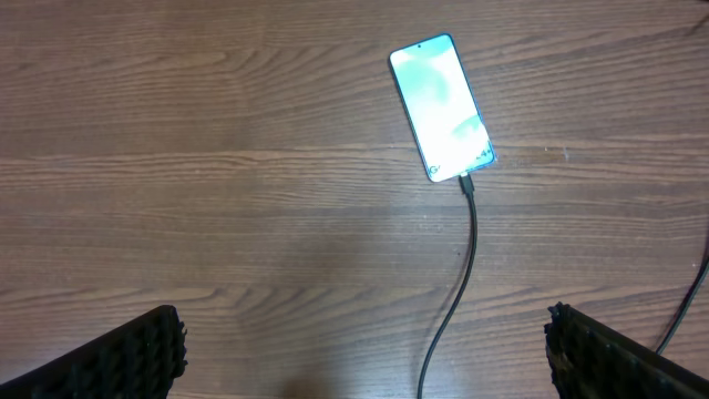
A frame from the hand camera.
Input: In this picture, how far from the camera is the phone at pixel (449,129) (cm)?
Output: Depth: 39.9 centimetres.
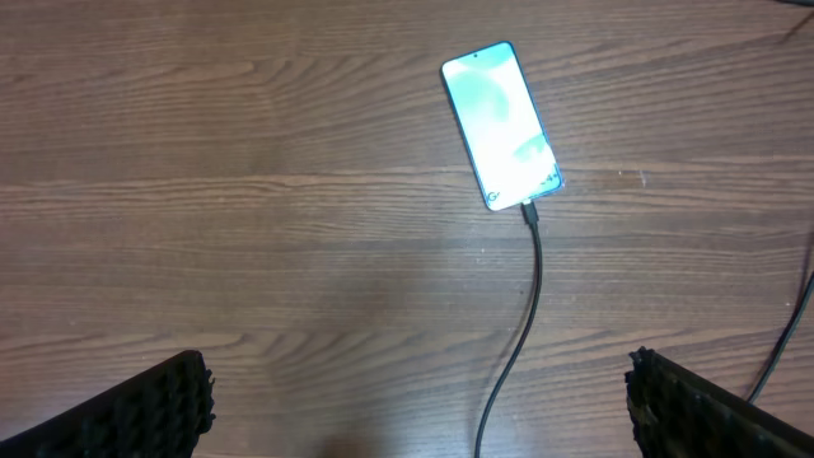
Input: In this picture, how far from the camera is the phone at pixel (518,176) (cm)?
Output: Depth: 39.9 centimetres.
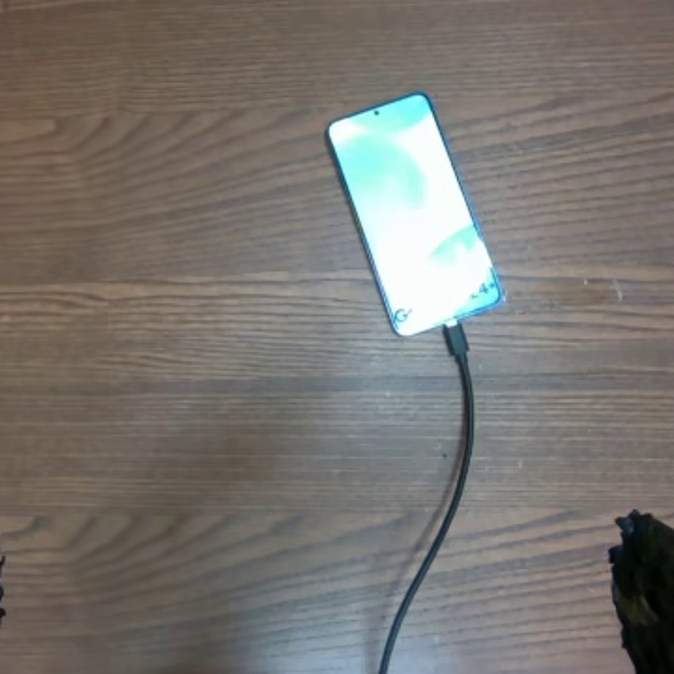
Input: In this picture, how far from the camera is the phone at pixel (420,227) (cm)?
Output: Depth: 41.0 centimetres.
